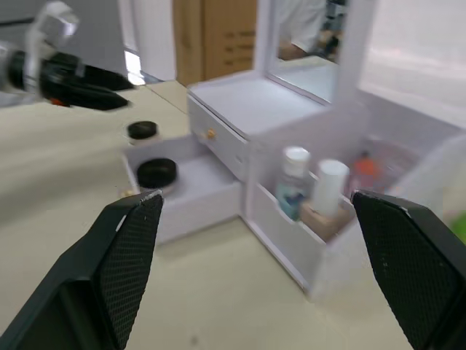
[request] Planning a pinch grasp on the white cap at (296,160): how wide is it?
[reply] 2.3 centimetres
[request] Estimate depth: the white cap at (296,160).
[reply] 25.5 centimetres
